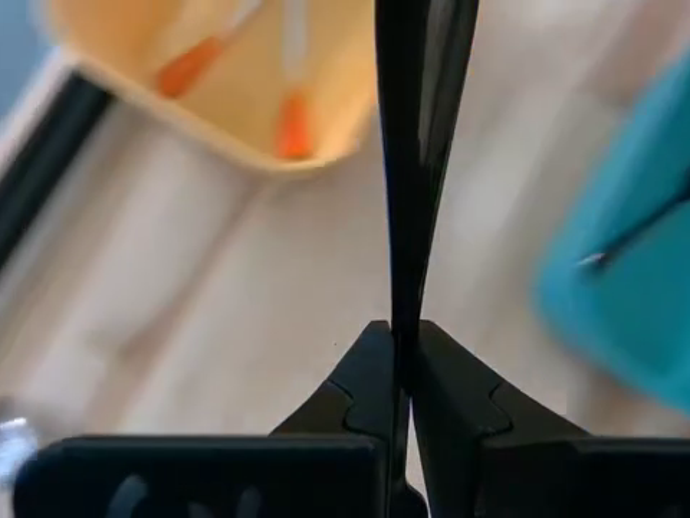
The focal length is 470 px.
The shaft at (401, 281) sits 3.3 in from the camera.
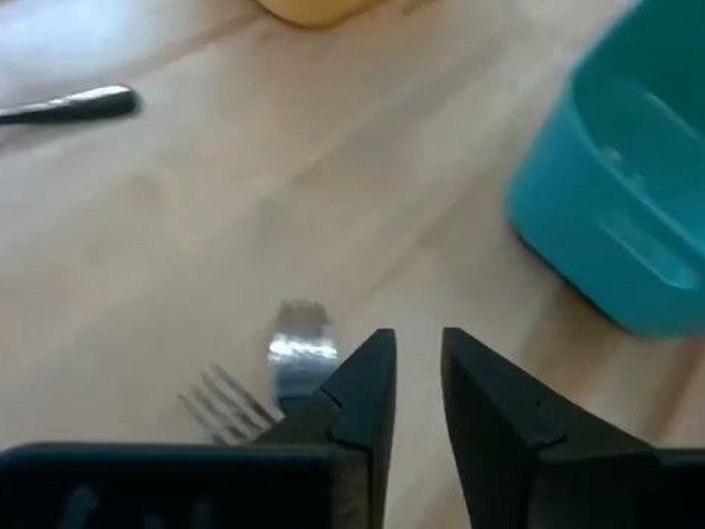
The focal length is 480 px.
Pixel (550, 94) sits 12.0 in from the camera.
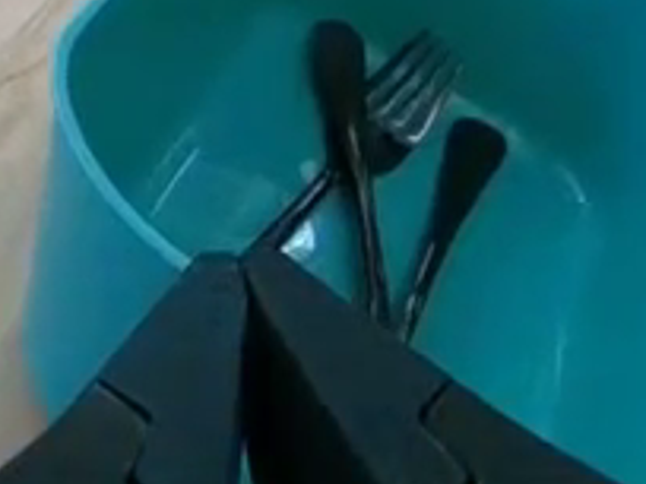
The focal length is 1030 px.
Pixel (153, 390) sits 2.9 in from the camera.
